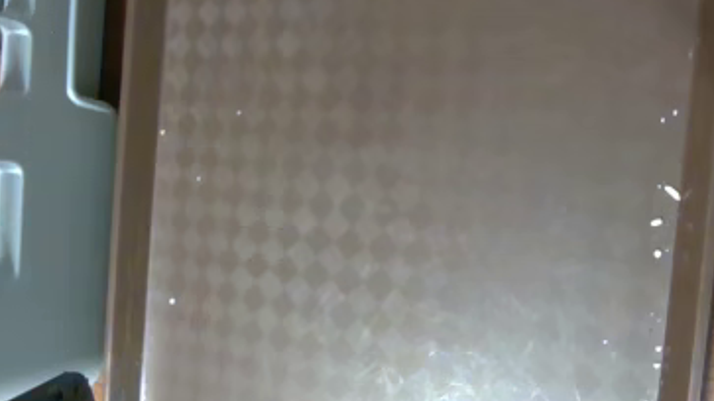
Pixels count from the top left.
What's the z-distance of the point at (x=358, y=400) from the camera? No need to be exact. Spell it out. thirty-one centimetres
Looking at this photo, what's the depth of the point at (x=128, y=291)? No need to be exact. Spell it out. thirty-seven centimetres
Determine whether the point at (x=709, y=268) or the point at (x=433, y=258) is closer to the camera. the point at (x=709, y=268)
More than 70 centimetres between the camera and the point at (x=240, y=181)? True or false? false
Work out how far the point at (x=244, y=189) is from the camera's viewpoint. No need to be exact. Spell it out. thirty-four centimetres
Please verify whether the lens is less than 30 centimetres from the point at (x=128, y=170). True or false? false
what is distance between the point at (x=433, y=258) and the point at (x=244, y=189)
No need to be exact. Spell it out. eleven centimetres
